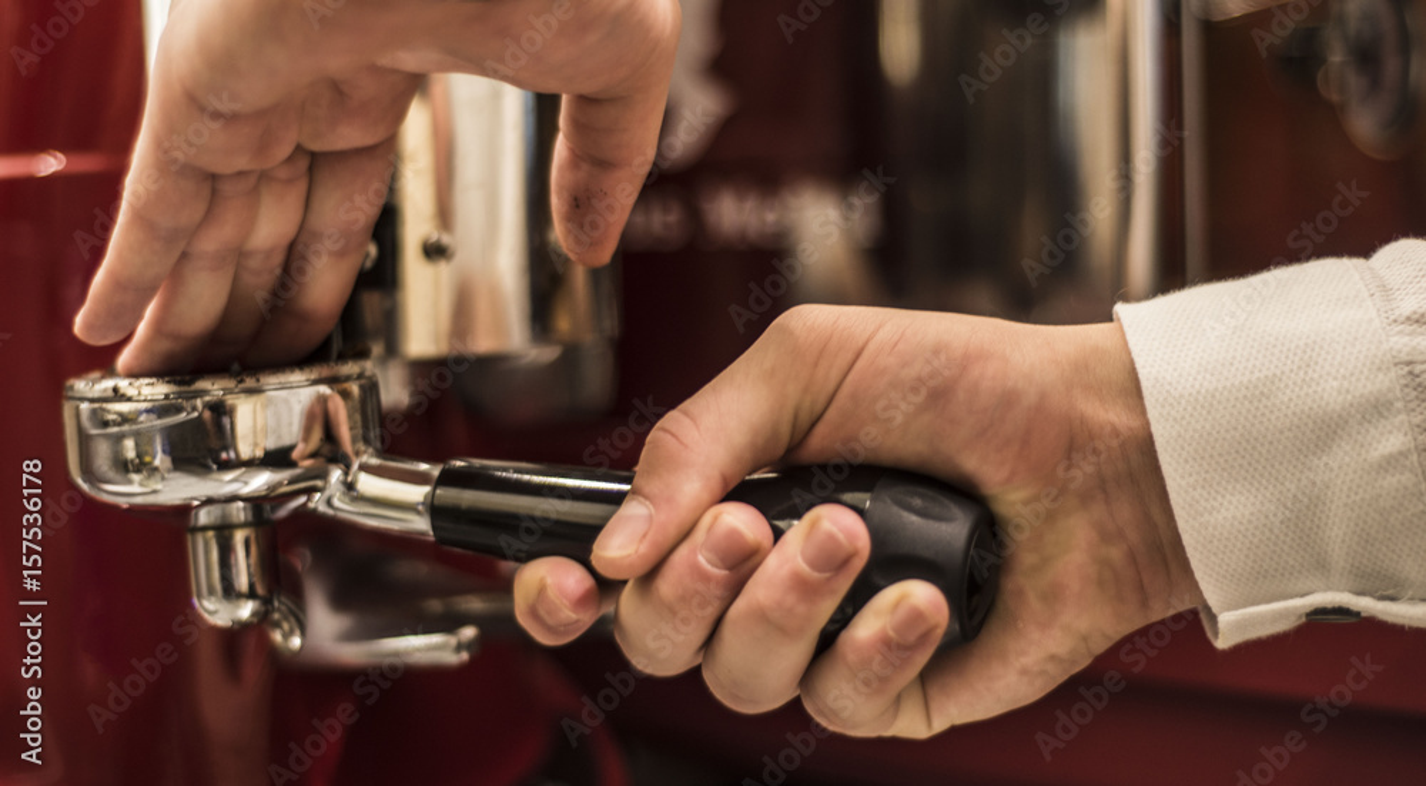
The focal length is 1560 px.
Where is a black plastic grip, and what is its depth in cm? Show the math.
Position in the image: (786, 495)
Opposite edges: (435, 495), (991, 547)
Apparent size = √((991 - 435)² + (547 - 495)²) = 558 px
Physical size ≈ 12.2 cm
Distance from the camera = focal length × physical size / apparent size = 1560 × 12.2 / 558 = 34.1 cm
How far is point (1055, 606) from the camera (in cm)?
41.2
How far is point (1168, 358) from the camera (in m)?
0.381
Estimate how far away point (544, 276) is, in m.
0.430
